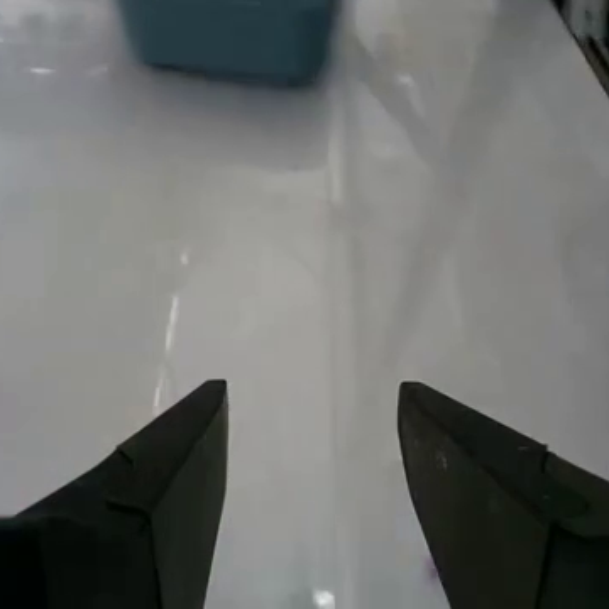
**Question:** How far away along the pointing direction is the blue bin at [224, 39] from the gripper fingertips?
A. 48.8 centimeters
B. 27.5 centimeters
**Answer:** B

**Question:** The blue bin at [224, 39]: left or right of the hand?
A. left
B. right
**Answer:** A

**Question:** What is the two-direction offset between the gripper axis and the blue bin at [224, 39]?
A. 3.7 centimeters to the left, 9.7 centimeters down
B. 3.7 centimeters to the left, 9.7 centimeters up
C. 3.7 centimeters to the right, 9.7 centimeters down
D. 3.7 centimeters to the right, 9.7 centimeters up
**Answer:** B

